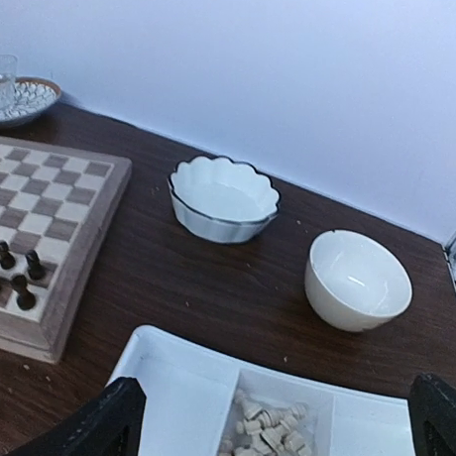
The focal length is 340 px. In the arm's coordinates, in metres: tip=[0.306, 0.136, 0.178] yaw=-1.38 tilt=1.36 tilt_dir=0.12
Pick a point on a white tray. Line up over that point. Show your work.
White tray: pixel (188, 381)
Going straight down, the gripper lands: below the image
Gap right in the image ≈ -0.025 m
Gap up in the image ≈ 0.081 m
Image right, in the arm's axes = (cos(yaw), sin(yaw)) = (cos(-1.38), sin(-1.38)) = (0.190, -0.982)
Image up, in the arm's axes = (-sin(yaw), cos(yaw)) = (0.982, 0.190)
Move = gap right × image right + gap up × image up = -0.025 × (0.190, -0.982) + 0.081 × (0.982, 0.190) = (0.075, 0.040) m
New position = tip + move = (0.306, 0.136) + (0.075, 0.040) = (0.381, 0.176) m
Length of the move = √(0.075² + 0.040²) = 0.085 m
Lined up before moving (within 0.02 m)? 0.085 ≥ 0.02, so no
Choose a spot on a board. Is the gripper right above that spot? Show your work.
Board: pixel (47, 198)
Going straight down, the gripper lands: below the image
Gap right in the image ≈ -0.223 m
Gap up in the image ≈ 0.228 m
Image right, in the arm's axes = (cos(yaw), sin(yaw)) = (cos(-1.38), sin(-1.38)) = (0.190, -0.982)
Image up, in the arm's axes = (-sin(yaw), cos(yaw)) = (0.982, 0.190)
Move = gap right × image right + gap up × image up = -0.223 × (0.190, -0.982) + 0.228 × (0.982, 0.190) = (0.182, 0.262) m
New position = tip + move = (0.306, 0.136) + (0.182, 0.262) = (0.488, 0.398) m
Length of the move = √(0.182² + 0.262²) = 0.319 m
Lined up (within 0.02 m)? 0.319 ≥ 0.02, so no
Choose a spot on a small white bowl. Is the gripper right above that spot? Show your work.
Small white bowl: pixel (358, 286)
Going straight down, the gripper lands: below the image
Gap right in the image ≈ 0.143 m
Gap up in the image ≈ 0.212 m
Image right, in the arm's axes = (cos(yaw), sin(yaw)) = (cos(-1.38), sin(-1.38)) = (0.190, -0.982)
Image up, in the arm's axes = (-sin(yaw), cos(yaw)) = (0.982, 0.190)
Move = gap right × image right + gap up × image up = 0.143 × (0.190, -0.982) + 0.212 × (0.982, 0.190) = (0.235, -0.100) m
New position = tip + move = (0.306, 0.136) + (0.235, -0.100) = (0.541, 0.036) m
Length of the move = √(0.235² + (-0.100)²) = 0.255 m
Lined up (within 0.02 m)? 0.255 ≥ 0.02, so no
